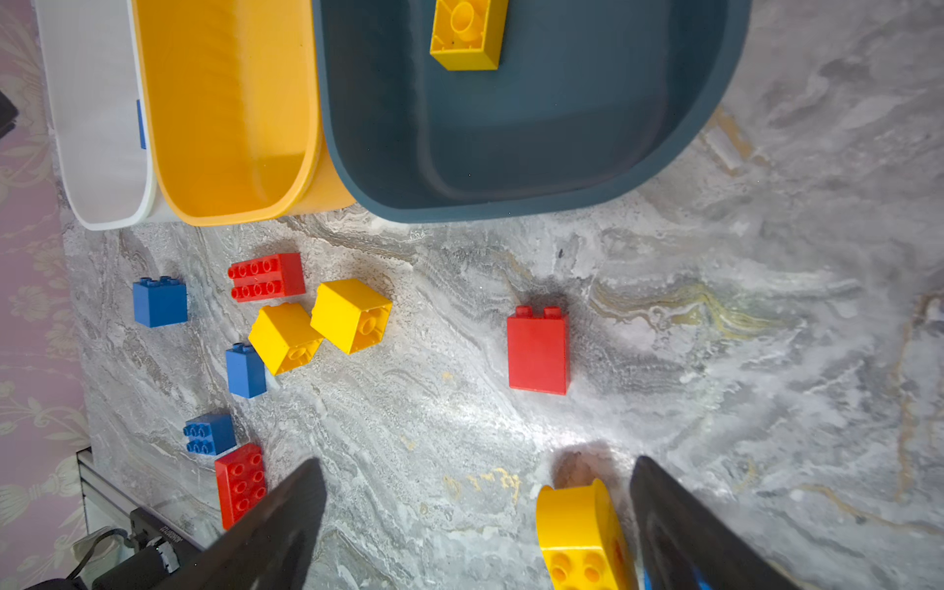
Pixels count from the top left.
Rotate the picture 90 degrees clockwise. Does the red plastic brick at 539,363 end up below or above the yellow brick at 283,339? Below.
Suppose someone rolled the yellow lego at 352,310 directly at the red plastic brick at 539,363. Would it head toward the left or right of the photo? Right.
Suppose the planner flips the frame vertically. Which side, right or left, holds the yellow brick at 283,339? Left.
